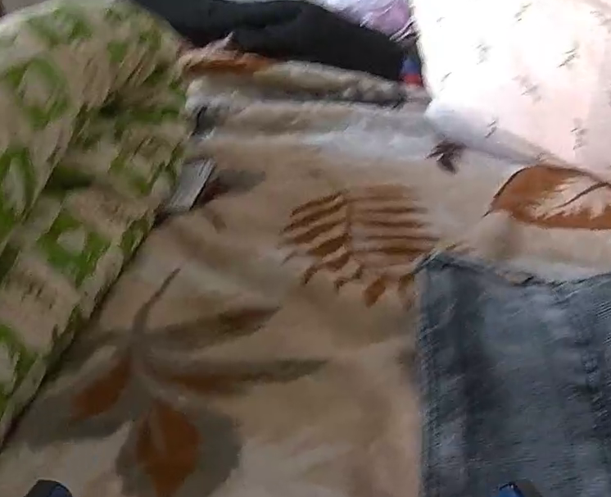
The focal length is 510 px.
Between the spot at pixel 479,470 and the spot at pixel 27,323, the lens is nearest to the spot at pixel 479,470.
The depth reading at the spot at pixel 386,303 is 257mm.
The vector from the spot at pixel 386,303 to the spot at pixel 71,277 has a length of 164mm.
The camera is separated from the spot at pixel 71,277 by 242mm.
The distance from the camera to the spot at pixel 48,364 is 215mm.
